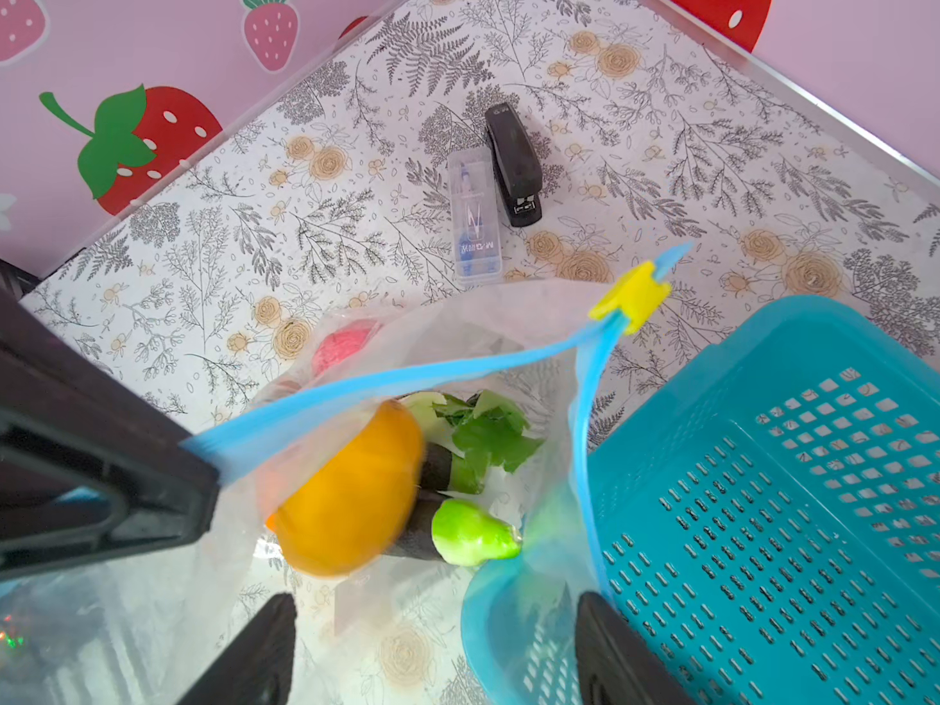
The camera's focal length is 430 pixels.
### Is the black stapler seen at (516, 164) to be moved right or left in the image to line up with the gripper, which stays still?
Left.

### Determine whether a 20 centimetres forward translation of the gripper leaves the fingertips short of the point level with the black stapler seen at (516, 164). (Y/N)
Y.

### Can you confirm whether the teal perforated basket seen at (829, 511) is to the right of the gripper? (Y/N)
Y.

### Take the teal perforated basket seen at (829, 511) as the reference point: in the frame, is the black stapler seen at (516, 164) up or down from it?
Up.

